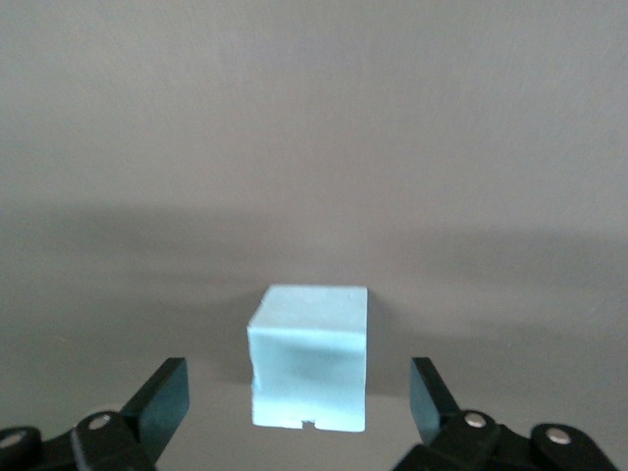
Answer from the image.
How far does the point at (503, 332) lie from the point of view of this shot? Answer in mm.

240 mm from the camera.

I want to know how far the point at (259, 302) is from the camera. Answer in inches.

Somewhere near 9.8 in.

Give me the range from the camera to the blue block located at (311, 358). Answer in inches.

I'd say 6.8 in.

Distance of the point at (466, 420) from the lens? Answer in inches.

Roughly 4.1 in from the viewpoint.

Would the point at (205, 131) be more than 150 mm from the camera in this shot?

Yes

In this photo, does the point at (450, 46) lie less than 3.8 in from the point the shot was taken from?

No

